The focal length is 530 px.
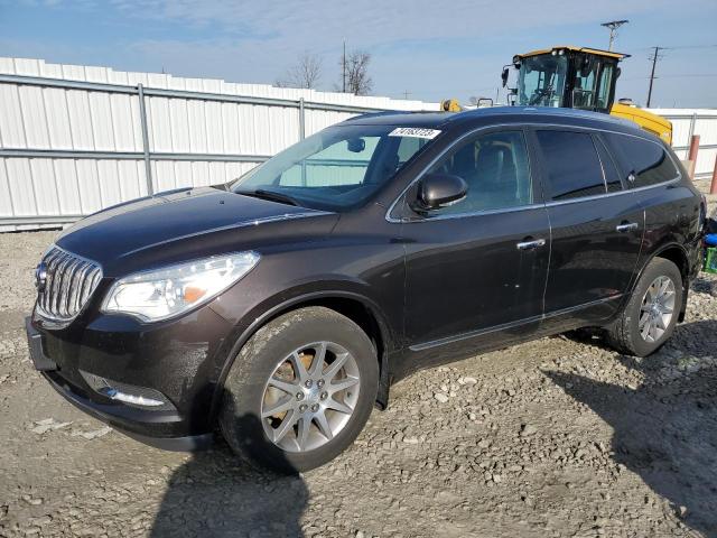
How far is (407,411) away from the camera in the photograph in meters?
3.44

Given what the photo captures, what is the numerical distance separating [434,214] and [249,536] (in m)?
1.88

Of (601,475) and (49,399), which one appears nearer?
(601,475)

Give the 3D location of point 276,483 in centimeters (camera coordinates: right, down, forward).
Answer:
(-41, 108, 269)

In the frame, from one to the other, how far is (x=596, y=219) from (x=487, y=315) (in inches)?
45.5

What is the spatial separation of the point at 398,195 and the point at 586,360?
2.40 meters

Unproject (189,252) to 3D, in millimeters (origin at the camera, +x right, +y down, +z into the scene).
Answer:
(-771, -74, 2438)

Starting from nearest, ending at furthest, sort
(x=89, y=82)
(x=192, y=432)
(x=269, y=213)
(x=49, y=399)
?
(x=192, y=432) < (x=269, y=213) < (x=49, y=399) < (x=89, y=82)

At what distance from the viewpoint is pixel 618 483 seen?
2.75 meters

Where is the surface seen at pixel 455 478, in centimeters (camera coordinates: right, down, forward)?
(50, 109, 278)

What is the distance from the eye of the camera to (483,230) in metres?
3.18

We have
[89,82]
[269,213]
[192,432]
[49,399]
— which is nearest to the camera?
[192,432]

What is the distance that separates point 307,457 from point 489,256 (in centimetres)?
154

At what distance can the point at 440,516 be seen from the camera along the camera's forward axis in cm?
248

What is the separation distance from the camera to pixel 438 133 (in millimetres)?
3217

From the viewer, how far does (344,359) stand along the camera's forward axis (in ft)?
9.06

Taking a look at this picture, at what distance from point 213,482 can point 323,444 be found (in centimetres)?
58

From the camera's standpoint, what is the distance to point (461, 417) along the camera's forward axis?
3.40 metres

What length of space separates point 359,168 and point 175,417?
6.34ft

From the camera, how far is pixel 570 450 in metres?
3.05

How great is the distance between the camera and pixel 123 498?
2547mm

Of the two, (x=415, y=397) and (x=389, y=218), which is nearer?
(x=389, y=218)
